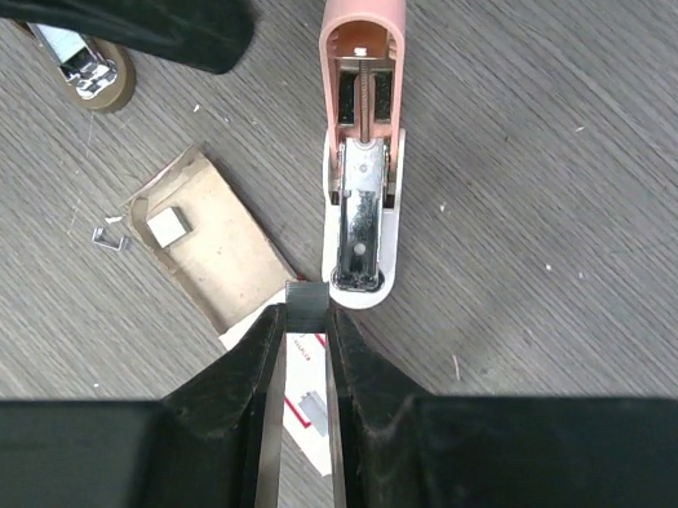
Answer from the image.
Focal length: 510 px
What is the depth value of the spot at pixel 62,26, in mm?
The distance from the camera to the spot at pixel 62,26 is 78 millimeters.
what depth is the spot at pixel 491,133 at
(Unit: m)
The spot at pixel 491,133 appears at a camera distance of 0.190 meters.
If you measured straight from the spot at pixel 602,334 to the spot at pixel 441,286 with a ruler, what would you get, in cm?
The distance of the spot at pixel 602,334 from the spot at pixel 441,286 is about 6.1 centimeters.
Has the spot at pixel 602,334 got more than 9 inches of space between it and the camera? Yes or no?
No
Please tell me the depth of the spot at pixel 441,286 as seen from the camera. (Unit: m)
The depth of the spot at pixel 441,286 is 0.196 meters.
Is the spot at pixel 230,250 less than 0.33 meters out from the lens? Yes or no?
Yes
